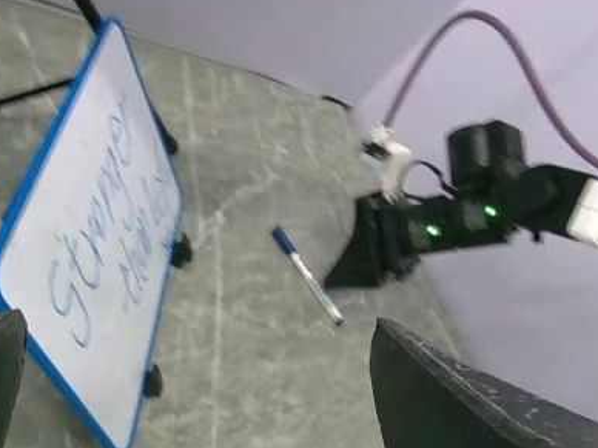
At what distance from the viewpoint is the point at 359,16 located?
0.935 meters

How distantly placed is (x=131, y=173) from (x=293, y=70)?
54.8cm

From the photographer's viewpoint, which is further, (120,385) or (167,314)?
(167,314)

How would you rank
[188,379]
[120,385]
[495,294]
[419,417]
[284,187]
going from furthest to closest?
[495,294] → [284,187] → [188,379] → [120,385] → [419,417]

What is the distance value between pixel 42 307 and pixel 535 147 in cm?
73.5

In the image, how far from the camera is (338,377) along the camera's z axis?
0.659 metres

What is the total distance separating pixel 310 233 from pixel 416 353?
2.184 feet

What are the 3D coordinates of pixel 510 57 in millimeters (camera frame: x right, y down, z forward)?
(297, -235, 913)

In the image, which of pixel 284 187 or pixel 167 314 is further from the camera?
pixel 284 187

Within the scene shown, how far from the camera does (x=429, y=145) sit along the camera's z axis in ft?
3.254

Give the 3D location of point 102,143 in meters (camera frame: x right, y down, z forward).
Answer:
(-0.146, -0.060, 0.439)

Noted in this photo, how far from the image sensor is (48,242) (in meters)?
0.345

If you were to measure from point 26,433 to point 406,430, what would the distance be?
1.234ft

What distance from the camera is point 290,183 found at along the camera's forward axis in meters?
0.823

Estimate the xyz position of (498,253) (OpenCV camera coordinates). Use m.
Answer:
(0.279, 0.043, 0.893)

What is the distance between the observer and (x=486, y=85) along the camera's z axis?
0.934 m

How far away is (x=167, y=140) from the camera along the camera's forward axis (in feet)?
2.183

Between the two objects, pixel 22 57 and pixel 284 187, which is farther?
pixel 284 187

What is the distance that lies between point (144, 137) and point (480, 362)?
59.6cm

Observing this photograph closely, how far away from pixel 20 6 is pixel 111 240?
0.405 m

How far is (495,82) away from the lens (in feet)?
3.036

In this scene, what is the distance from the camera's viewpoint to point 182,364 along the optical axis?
1.754 feet

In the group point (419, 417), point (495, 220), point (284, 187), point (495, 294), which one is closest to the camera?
point (419, 417)
